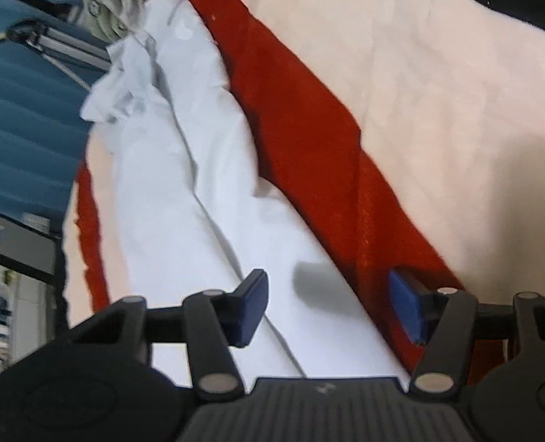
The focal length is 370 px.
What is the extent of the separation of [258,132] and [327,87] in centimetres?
6.4

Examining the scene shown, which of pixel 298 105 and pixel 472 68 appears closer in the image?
pixel 472 68

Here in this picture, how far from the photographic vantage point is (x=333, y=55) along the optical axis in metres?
0.245

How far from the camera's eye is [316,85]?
0.813 ft

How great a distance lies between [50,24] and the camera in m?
1.238

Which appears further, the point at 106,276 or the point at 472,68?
the point at 106,276

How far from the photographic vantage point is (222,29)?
37.3 centimetres

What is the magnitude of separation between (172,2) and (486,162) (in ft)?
1.696

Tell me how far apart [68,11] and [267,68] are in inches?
63.38

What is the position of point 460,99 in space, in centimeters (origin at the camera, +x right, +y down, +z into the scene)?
(9.3, -6.1, 16.0)

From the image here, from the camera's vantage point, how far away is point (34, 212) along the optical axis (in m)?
1.843

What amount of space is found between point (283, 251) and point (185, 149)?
16.5 centimetres

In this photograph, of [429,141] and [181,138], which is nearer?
[429,141]

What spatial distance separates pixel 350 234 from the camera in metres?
0.195

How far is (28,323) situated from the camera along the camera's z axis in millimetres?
1343

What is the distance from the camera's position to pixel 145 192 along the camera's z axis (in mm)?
365

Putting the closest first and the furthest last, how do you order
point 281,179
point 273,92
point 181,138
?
point 281,179, point 273,92, point 181,138

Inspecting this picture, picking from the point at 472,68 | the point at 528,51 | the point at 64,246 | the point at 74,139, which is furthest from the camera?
the point at 74,139

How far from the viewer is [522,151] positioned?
13.1cm

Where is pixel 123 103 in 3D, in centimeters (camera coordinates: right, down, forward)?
(-22.8, -16.9, 49.8)

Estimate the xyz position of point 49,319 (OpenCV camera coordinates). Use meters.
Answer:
(-1.083, 0.488, 1.485)

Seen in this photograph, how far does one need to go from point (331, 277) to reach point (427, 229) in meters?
0.055

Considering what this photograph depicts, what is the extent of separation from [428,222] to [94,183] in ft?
2.052
